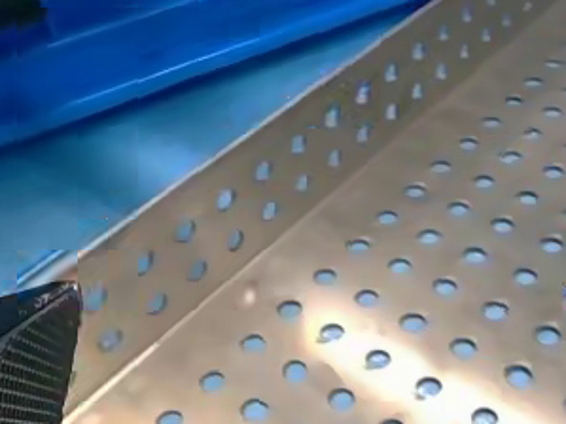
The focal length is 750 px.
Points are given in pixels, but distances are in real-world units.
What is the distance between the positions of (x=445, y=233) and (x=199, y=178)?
3.06 inches

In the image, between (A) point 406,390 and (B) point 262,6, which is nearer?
(A) point 406,390

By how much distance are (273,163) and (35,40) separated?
0.115 meters

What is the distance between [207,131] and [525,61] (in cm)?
12.4

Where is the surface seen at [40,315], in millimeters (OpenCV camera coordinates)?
(-28, 12, 85)

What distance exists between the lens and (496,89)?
27.7 centimetres

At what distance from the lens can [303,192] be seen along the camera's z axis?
234 millimetres

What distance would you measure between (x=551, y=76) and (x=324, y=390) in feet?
0.516

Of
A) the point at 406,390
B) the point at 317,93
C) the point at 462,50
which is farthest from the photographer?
the point at 462,50

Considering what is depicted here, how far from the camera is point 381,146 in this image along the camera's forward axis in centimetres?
25.6

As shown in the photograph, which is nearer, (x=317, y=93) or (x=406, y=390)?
(x=406, y=390)

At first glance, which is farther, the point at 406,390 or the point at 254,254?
the point at 254,254

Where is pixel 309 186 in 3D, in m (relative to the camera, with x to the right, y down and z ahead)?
(0.008, -0.008, 0.234)

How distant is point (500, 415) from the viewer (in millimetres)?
177

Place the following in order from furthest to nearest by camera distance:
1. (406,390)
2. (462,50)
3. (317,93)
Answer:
(462,50)
(317,93)
(406,390)

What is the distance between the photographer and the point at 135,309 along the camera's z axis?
7.67 inches

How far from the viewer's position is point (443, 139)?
260mm

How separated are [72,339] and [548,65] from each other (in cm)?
23.7

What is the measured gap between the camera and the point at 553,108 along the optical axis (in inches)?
10.46

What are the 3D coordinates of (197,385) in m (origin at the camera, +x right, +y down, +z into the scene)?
(-0.022, 0.045, 0.194)

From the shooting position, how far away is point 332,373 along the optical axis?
0.631ft

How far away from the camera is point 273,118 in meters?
0.211

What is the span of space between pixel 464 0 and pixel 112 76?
0.136 m
